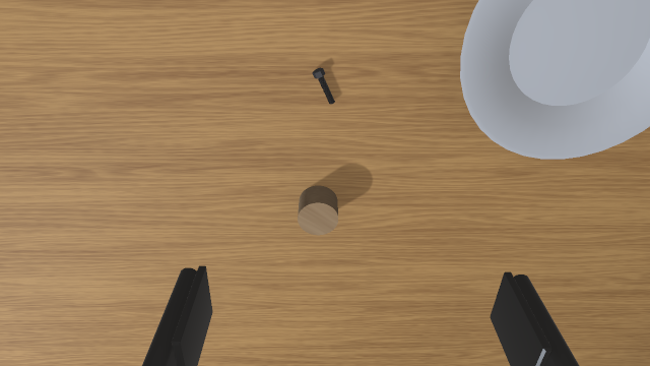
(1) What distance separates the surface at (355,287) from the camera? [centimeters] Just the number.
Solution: 36.4
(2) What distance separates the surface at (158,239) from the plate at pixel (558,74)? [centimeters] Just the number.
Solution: 29.9
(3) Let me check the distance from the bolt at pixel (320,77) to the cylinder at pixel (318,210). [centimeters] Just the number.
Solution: 8.9
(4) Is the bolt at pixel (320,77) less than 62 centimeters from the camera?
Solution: Yes.
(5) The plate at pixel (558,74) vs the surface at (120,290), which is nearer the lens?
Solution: plate at pixel (558,74)
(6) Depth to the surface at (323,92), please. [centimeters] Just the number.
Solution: 26.9
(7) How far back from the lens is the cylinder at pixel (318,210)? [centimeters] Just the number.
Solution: 29.4
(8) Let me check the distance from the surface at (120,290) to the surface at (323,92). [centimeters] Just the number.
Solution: 24.6
